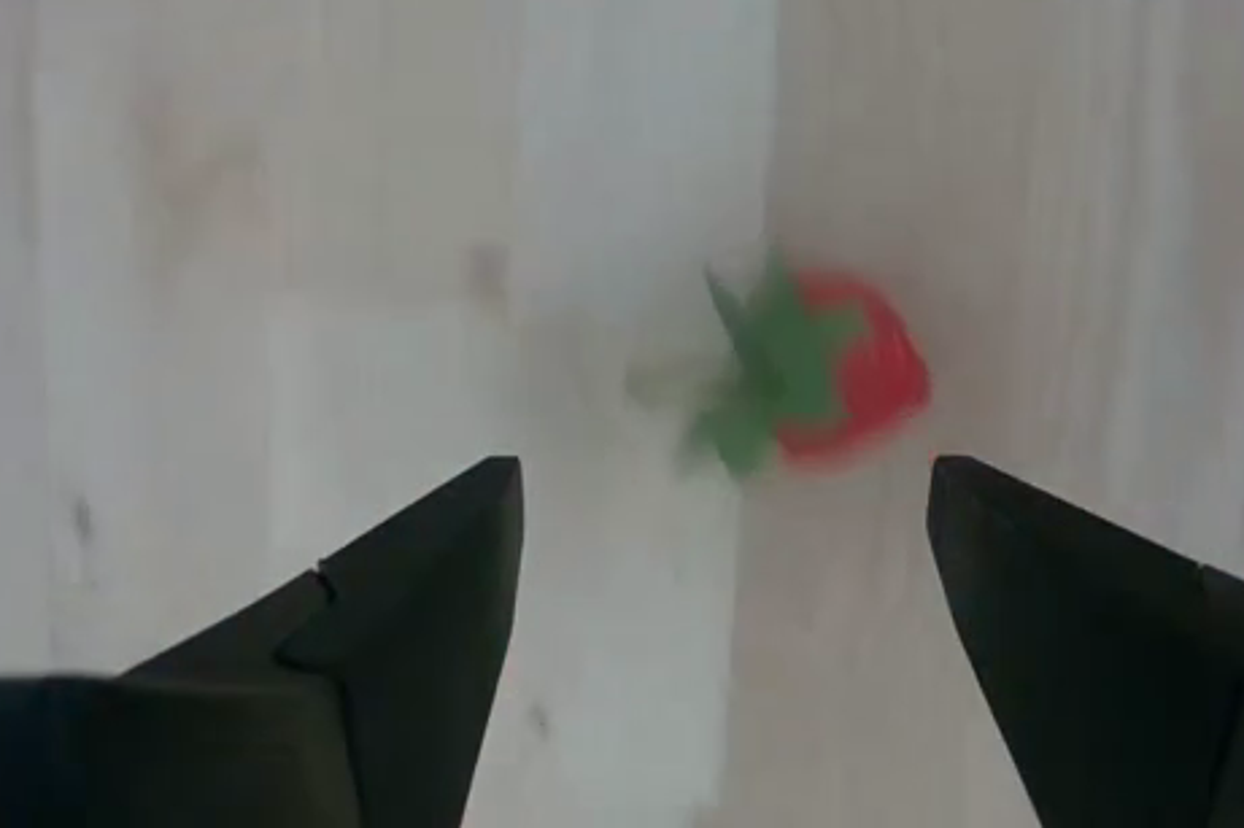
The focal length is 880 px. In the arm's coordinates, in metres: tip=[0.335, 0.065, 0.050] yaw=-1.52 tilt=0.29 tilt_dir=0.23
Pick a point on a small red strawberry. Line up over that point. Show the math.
Small red strawberry: at (832, 370)
Spot straight below the gripper: (725, 431)
Gap right in the image ≈ 0.017 m
Gap up in the image ≈ 0.014 m
Image right, in the arm's axes = (cos(yaw), sin(yaw)) = (cos(-1.52), sin(-1.52)) = (0.051, -0.999)
Image up, in the arm's axes = (-sin(yaw), cos(yaw)) = (0.999, 0.051)
Move = gap right * image right + gap up * image up = 0.017 * (0.051, -0.999) + 0.014 * (0.999, 0.051) = (0.015, -0.016) m
New position = tip + move = (0.335, 0.065) + (0.015, -0.016) = (0.350, 0.049) m
Distance to move = sqrt(0.015^2 + (-0.016)^2) = 0.022 m
Lined up before the move (within 0.02 m)? 0.022 >= 0.02, so no
